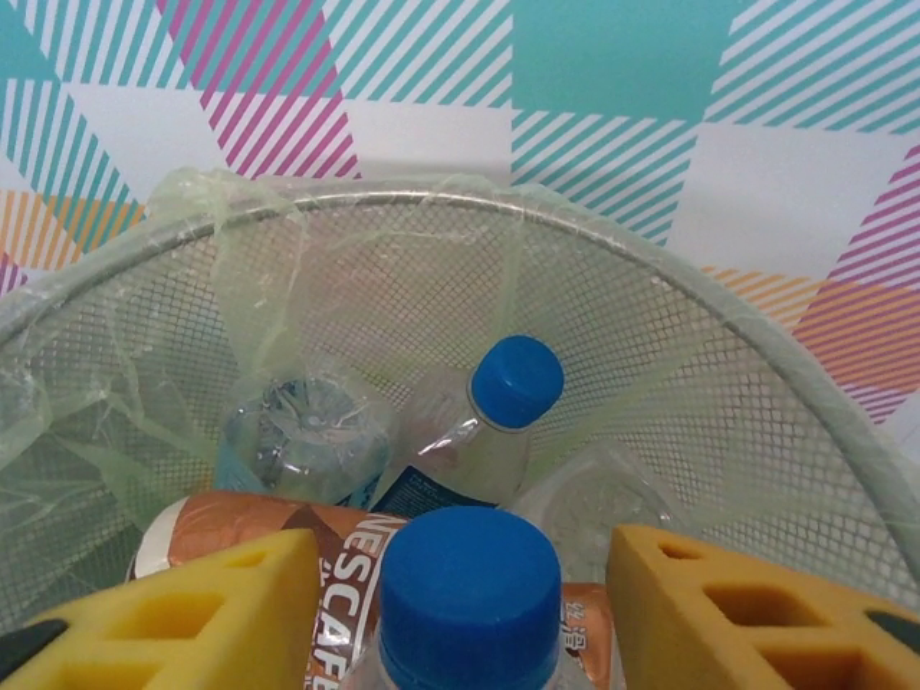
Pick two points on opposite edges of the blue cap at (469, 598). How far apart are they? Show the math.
True size ≈ 2.4 cm
Edges: (381, 598), (561, 598)
Size in the image = 561 − 381 = 180 px
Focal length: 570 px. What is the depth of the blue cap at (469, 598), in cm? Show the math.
Distance = focal length × true size / size in the image = 570 × 2.4 / 180 = 7.6 cm
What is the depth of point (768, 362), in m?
0.143
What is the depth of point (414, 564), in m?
0.076
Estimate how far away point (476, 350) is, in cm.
22.2
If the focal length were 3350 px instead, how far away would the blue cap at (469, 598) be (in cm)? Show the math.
Distance = focal length × true size / size in the image = 3350 × 2.4 / 180 = 44.7 cm
